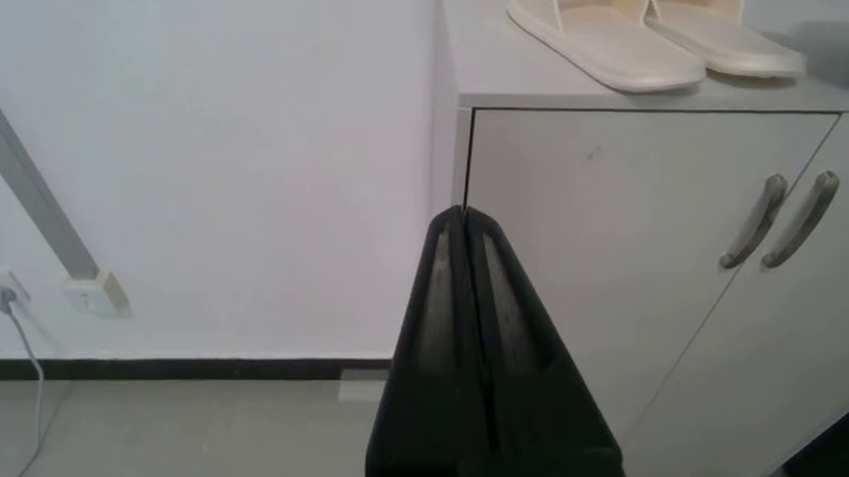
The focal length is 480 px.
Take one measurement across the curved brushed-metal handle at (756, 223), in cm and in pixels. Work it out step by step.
Actual size ≈ 7.3 cm
Edge pixels: (730, 268), (784, 178)
Apparent size = sqrt((784 - 730)^2 + (268 - 178)^2) = 105 px
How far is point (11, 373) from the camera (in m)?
0.76
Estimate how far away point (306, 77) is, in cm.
48.5
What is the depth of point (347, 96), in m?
0.50
